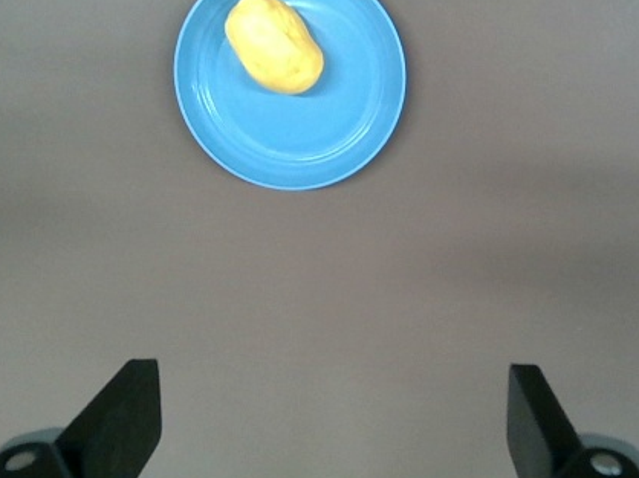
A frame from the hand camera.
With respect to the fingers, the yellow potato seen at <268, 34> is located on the left.
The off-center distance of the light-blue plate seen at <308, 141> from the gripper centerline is 4.9 centimeters left.
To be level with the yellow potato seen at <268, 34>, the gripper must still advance 32.7 centimeters.
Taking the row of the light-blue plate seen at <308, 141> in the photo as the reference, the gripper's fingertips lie below it.
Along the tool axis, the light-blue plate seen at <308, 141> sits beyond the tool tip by 37.9 centimeters.
